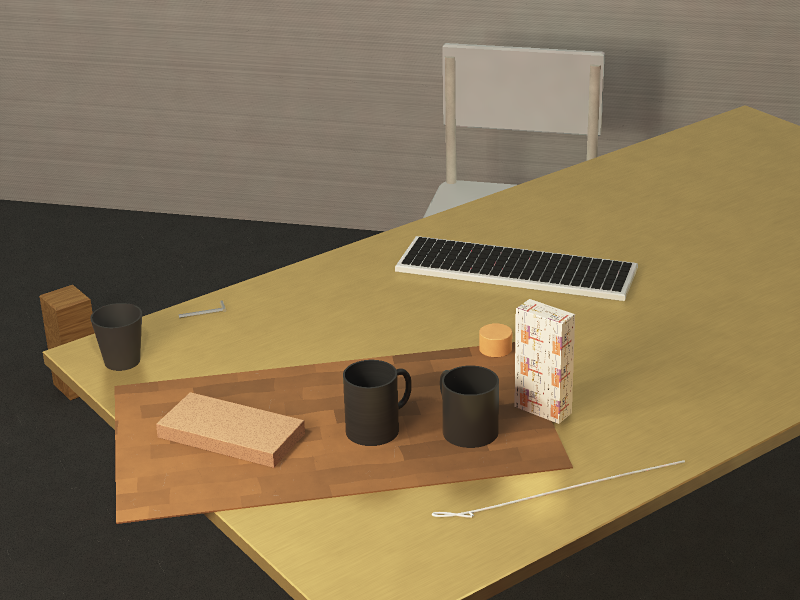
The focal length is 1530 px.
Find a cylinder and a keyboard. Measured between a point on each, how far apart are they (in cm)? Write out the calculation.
Cylinder: pixel (495, 340), depth ≈ 256.7 cm
Keyboard: pixel (518, 268), depth ≈ 283.2 cm
Gap in the image plane ≈ 14.0 cm
Depth gap = 283.2 - 256.7 = 26.5 cm
Distance = √(gap in the image plane² + depth gap²) = √(14.0² + 26.5²) = 30.0 cm
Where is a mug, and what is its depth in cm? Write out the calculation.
Position in the image: (373, 401)
Edge pixels: (377, 360), (377, 445)
Size in the image = 445 - 360 = 85 px
Physical size ≈ 13.3 cm
Distance = focal length × physical size / size in the image = 1530 × 13.3 / 85 = 239.4 cm
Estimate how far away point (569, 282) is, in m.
2.779
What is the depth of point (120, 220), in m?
5.066
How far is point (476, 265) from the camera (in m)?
2.846
